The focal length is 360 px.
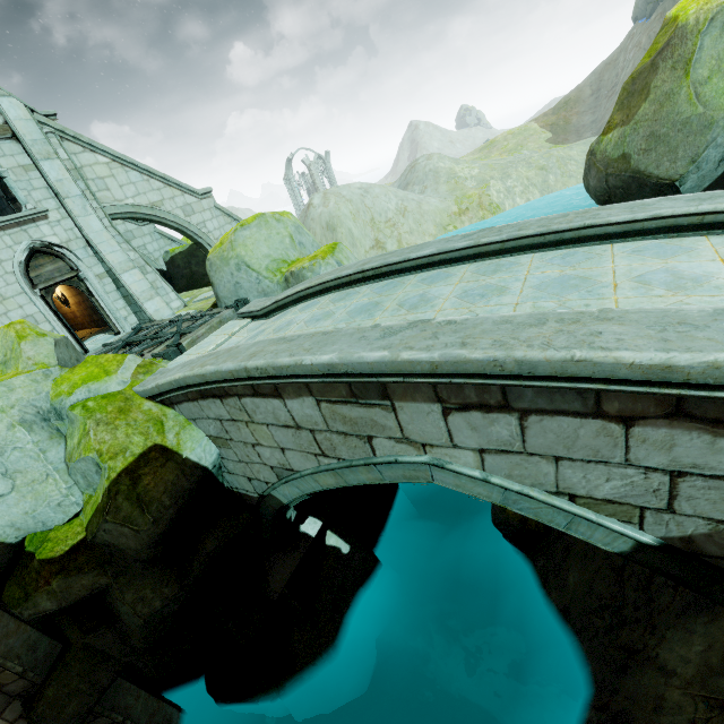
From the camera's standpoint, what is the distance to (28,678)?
6488mm

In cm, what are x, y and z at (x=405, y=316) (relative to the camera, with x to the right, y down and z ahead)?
(57, -60, 477)

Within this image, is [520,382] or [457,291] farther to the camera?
[457,291]

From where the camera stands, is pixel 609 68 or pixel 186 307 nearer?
pixel 186 307

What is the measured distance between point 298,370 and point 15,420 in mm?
5366

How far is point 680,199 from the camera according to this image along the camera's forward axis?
14.6 ft

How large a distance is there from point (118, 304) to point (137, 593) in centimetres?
967

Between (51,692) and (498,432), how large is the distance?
8.72m

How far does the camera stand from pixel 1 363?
660cm

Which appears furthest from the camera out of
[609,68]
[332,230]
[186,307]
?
[609,68]

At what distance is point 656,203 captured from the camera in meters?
4.55

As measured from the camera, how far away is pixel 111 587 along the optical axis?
5.94 m

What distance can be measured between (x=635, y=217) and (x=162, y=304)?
13.2 meters

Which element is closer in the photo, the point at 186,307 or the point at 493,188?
the point at 186,307

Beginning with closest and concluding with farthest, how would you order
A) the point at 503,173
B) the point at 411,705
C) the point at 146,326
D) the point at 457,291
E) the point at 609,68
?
1. the point at 457,291
2. the point at 411,705
3. the point at 146,326
4. the point at 503,173
5. the point at 609,68

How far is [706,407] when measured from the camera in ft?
7.90

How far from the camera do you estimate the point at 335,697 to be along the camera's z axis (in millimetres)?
9094

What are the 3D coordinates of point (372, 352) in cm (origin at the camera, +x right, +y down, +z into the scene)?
(10, -9, 342)

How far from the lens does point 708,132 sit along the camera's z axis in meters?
5.94

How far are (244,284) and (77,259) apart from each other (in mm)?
5804

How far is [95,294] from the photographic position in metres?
11.9

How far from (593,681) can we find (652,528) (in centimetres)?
658

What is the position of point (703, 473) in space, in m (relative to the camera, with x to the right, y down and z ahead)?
(2.53, 0.83, 2.69)
